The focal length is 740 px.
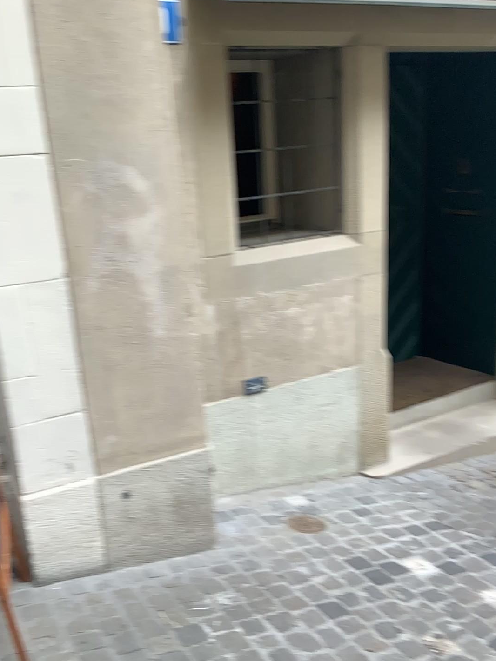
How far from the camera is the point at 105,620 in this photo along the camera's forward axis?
246cm

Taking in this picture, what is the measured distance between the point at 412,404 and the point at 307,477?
1.10m

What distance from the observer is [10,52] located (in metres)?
2.34

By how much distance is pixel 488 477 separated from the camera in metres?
3.99

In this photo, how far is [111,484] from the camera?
9.02 feet

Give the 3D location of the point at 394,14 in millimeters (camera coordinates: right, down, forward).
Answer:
(676, -1459, 3498)

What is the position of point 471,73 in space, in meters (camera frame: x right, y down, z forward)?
(1.32, -1.52, 4.47)

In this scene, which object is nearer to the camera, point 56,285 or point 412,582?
point 56,285

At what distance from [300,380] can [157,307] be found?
120 centimetres

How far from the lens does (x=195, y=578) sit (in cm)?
277

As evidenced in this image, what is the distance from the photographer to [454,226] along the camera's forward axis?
4.85m

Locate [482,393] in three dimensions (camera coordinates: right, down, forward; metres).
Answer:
(1.51, 0.41, 4.79)

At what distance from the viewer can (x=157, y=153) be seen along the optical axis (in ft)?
9.44

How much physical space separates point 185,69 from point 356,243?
3.93ft

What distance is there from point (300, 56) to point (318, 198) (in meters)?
0.67

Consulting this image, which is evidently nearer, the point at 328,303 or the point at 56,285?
the point at 56,285

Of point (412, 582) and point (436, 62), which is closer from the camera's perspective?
point (412, 582)

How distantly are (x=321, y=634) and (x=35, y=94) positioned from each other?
201 cm

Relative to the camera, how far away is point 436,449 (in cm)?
427

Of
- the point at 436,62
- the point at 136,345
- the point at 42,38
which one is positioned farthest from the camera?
the point at 436,62

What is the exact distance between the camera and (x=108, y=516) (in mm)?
2767

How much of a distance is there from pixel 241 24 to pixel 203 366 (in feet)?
4.85

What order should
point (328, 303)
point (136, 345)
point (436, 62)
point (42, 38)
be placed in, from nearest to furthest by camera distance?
1. point (42, 38)
2. point (136, 345)
3. point (328, 303)
4. point (436, 62)
